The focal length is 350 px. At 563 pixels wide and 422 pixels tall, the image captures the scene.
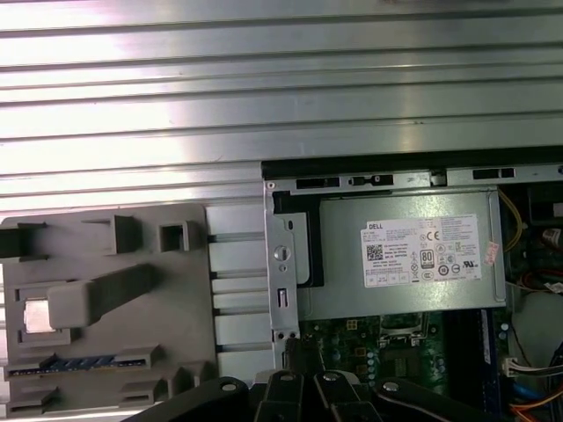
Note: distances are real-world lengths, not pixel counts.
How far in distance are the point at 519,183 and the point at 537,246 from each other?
0.560 ft

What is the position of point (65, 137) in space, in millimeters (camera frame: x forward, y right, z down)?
(380, -239, -86)

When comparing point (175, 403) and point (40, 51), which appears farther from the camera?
point (40, 51)

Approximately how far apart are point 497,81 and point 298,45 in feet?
0.759

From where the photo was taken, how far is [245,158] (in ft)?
1.261

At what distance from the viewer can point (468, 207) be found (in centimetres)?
22.7

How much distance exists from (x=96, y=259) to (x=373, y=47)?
38.5cm

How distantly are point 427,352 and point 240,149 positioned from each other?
29.5 centimetres

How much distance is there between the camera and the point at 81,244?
370mm

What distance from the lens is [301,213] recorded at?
0.700 ft

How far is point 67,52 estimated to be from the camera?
1.257 ft

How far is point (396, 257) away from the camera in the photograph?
0.225 metres

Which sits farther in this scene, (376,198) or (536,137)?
(536,137)

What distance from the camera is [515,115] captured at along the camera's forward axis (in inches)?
15.48

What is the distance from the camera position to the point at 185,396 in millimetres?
96

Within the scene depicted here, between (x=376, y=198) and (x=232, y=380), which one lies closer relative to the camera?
(x=232, y=380)

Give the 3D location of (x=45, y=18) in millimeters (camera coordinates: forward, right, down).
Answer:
(384, -264, -219)
